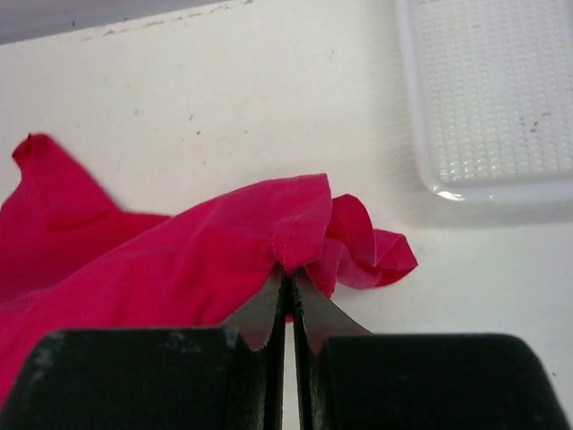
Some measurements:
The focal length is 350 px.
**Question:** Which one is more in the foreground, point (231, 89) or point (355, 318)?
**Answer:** Closer: point (355, 318)

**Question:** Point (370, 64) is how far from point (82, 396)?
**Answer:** Somewhere around 0.518m.

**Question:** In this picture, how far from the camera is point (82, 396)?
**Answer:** 0.031m from the camera.

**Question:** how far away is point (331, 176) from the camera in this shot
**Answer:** Its depth is about 0.464m.

